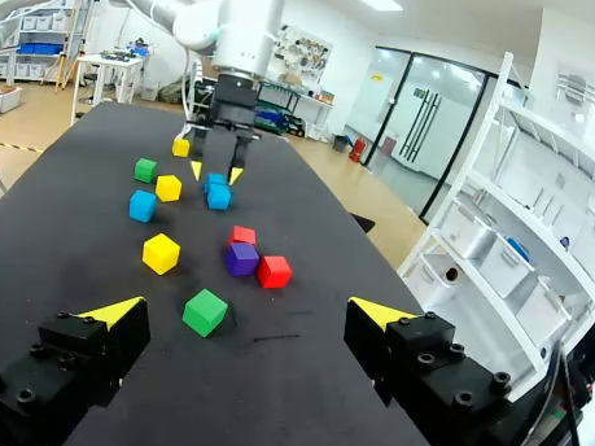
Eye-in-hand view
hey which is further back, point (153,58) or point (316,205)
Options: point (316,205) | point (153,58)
point (153,58)

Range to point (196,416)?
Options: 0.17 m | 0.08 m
0.17 m

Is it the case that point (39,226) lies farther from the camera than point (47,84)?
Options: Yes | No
No

